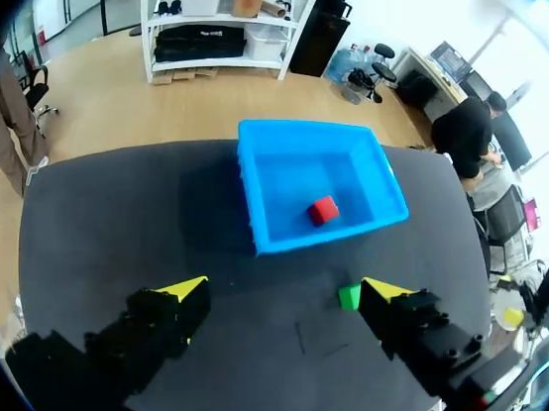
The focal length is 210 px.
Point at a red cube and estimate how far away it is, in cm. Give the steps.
Location: (323, 210)
Endpoints: (310, 217), (335, 205)
Size in pixels = sqrt((335 - 310)**2 + (217 - 205)**2) = 28 px
Physical size ~ 3.9 cm
Distance = focal length * physical size / size in pixels = 210 * 3.9 / 28 = 29.2 cm
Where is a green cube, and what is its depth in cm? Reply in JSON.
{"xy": [349, 296], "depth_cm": 25.0}
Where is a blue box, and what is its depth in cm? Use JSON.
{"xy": [255, 210], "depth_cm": 20.8}
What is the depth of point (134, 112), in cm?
106.3
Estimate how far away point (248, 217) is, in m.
0.278
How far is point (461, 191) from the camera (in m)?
0.512
